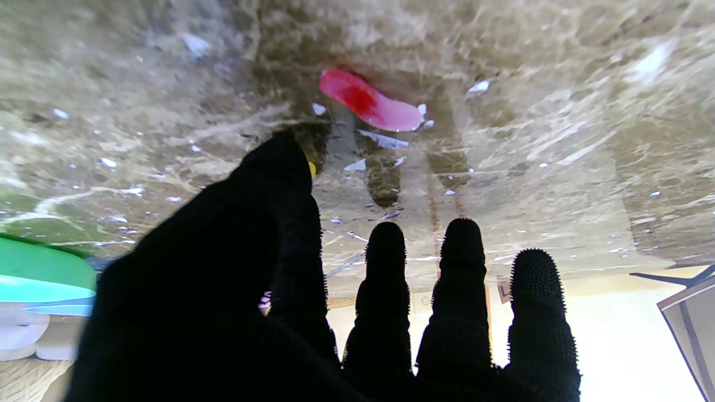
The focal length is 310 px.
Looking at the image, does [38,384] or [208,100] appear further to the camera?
[38,384]

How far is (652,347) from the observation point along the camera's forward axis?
1.315ft

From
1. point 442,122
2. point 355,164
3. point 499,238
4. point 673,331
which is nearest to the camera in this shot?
point 442,122

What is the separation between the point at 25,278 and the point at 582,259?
17.59 inches

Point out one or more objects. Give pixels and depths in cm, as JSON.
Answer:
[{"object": "red candy", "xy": [370, 106], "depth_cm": 8.4}]

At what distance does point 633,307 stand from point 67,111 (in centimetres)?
60.0

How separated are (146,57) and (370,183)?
90mm

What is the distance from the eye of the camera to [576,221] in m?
0.20

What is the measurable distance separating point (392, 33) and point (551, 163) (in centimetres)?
9.6

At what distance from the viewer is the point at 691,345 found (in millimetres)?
393

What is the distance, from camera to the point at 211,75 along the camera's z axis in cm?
7.9

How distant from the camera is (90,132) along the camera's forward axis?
3.86 inches

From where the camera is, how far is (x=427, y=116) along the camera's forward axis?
0.10 meters

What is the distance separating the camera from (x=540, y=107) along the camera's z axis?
0.10 metres

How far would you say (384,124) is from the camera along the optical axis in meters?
0.09

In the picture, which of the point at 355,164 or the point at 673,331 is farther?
the point at 673,331

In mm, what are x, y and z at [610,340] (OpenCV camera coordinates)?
(339, 184, 410)

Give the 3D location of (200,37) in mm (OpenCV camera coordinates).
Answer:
(-37, -39, 70)
